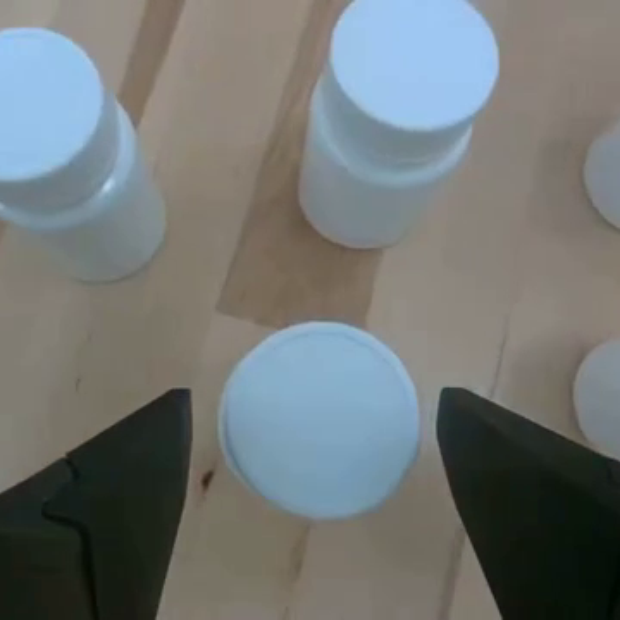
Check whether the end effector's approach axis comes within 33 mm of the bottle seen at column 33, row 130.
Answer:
no
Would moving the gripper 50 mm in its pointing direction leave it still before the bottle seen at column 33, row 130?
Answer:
no
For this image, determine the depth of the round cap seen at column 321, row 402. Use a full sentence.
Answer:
The depth at the round cap seen at column 321, row 402 is 100 mm.
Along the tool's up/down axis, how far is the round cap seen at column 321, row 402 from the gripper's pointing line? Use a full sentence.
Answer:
Aligning the fingers with the round cap seen at column 321, row 402, as seen in the wrist camera, takes a vertical move of 5 mm up.
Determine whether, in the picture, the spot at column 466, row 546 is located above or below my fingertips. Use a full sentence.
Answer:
The spot at column 466, row 546 appears below the fingertips in the picture.
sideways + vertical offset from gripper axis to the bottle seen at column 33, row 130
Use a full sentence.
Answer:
To line the gripper up with the bottle seen at column 33, row 130 in its own frame, it should move 57 mm left and 51 mm up.
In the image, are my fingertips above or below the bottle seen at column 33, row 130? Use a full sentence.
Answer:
In the image, the fingertips are below the bottle seen at column 33, row 130.
